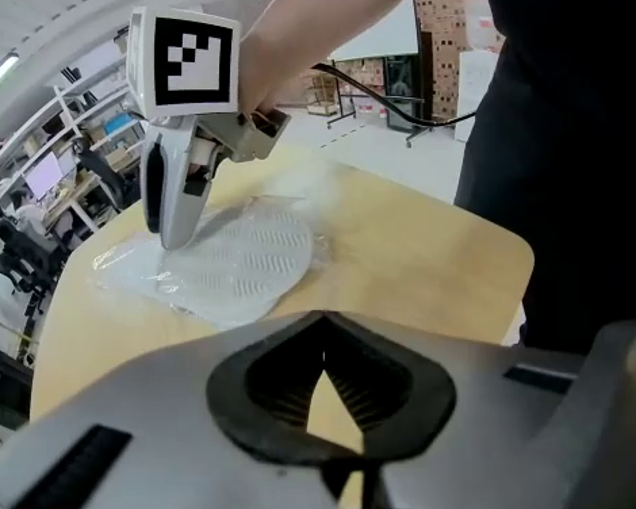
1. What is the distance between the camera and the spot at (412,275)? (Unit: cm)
~15.3cm
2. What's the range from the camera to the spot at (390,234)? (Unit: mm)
~181mm
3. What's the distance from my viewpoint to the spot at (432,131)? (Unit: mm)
~1794mm
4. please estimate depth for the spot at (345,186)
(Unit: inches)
~9.5in
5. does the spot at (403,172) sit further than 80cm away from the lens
yes
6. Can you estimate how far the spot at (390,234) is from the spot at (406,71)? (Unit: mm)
~2220mm
